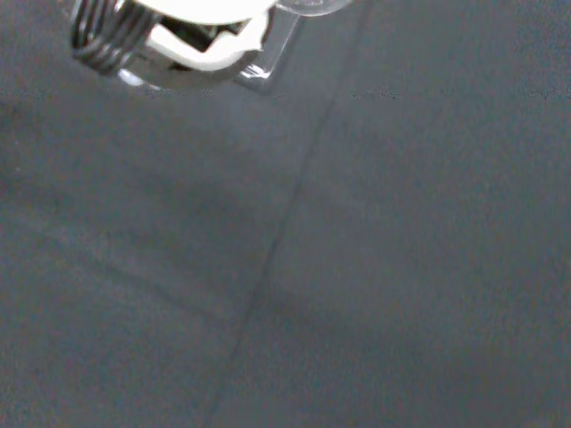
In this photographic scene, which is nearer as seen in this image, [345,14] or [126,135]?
[126,135]

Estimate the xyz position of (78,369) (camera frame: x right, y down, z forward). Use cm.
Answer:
(-10.6, 7.8, 27.7)

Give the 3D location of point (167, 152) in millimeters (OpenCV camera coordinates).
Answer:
(-73, -38, 330)

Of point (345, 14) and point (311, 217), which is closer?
point (311, 217)

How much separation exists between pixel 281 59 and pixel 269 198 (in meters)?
0.106

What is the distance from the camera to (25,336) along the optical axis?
0.273 metres

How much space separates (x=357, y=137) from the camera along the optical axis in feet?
1.268

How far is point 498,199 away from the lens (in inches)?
16.41

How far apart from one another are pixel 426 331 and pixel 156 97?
0.229 m

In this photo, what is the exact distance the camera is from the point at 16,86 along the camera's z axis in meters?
0.310

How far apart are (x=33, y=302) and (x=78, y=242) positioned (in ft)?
0.123

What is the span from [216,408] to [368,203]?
0.165 metres

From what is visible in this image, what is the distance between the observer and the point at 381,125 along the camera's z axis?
39.7cm

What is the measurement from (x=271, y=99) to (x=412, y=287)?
158 mm

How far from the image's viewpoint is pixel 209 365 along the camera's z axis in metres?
0.301

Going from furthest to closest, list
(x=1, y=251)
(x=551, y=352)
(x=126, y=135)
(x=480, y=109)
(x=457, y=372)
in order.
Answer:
(x=480, y=109)
(x=551, y=352)
(x=457, y=372)
(x=126, y=135)
(x=1, y=251)

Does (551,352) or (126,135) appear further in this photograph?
(551,352)

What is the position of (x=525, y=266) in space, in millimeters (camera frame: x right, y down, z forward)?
(175, 38, 406)

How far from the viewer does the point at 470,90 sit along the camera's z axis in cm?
44.2

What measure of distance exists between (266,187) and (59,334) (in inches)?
5.74

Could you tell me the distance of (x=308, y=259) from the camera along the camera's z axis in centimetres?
34.3

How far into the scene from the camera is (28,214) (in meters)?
0.291

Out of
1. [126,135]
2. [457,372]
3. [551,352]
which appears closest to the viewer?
[126,135]
